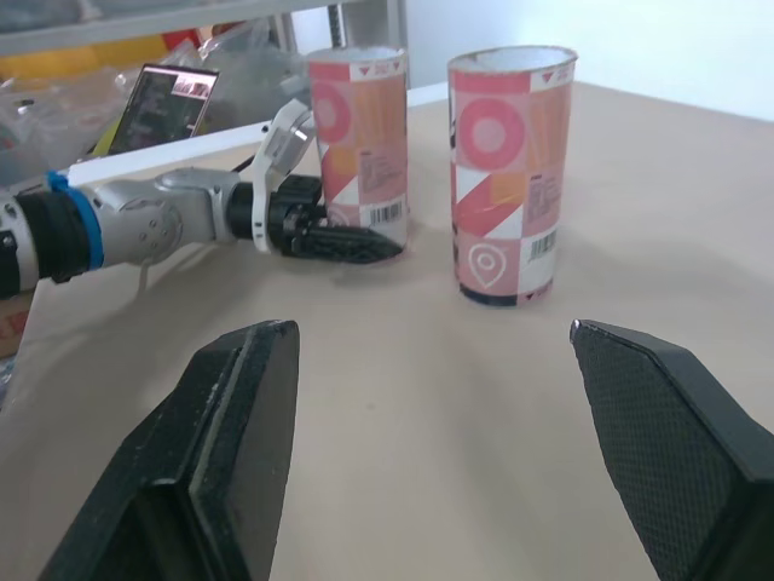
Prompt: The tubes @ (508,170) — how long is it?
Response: About 6.2in.

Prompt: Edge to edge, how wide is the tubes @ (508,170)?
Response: About 2.5in across.

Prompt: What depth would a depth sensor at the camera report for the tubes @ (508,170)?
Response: It's about 10.2in away.

